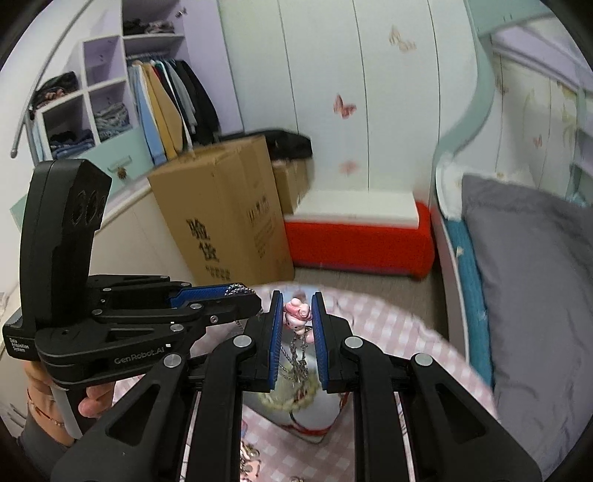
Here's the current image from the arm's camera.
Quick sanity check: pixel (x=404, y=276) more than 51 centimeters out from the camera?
Yep
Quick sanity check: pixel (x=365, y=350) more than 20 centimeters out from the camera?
Nope
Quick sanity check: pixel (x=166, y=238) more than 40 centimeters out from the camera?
Yep
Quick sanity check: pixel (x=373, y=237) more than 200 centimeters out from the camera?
Nope
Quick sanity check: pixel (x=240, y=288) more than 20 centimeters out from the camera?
Nope
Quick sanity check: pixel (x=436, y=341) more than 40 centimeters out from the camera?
Nope
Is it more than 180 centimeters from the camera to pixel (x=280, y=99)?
Nope
